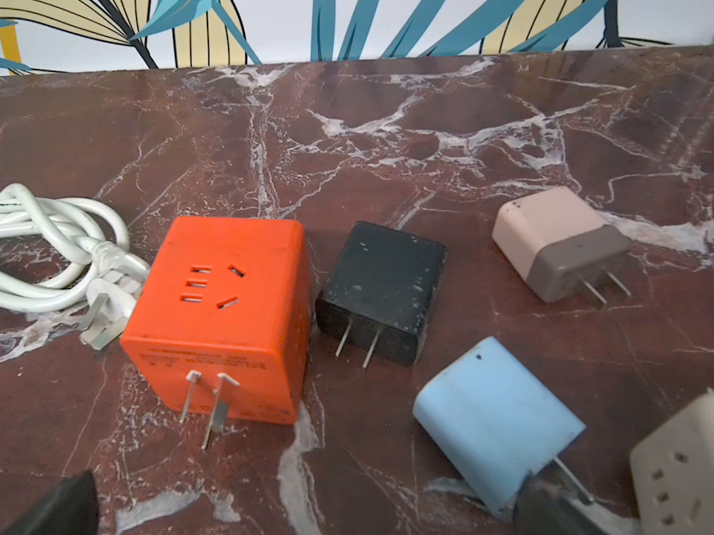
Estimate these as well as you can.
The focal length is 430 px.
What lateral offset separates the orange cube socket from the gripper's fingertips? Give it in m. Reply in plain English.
The side offset from the fingertips to the orange cube socket works out to 0.028 meters left.

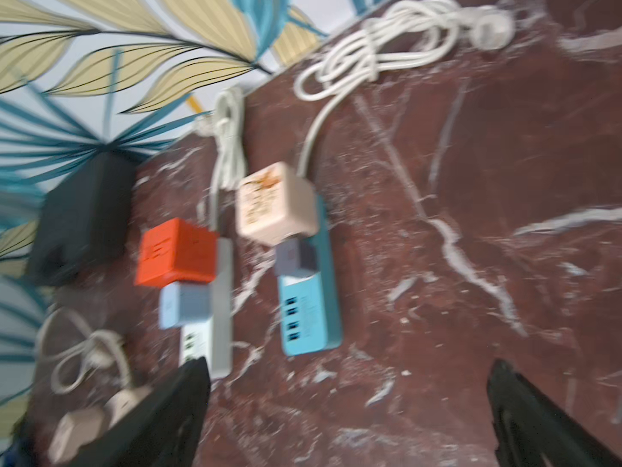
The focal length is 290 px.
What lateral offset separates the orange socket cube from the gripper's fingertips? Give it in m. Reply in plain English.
The side offset from the fingertips to the orange socket cube works out to 0.183 meters left.

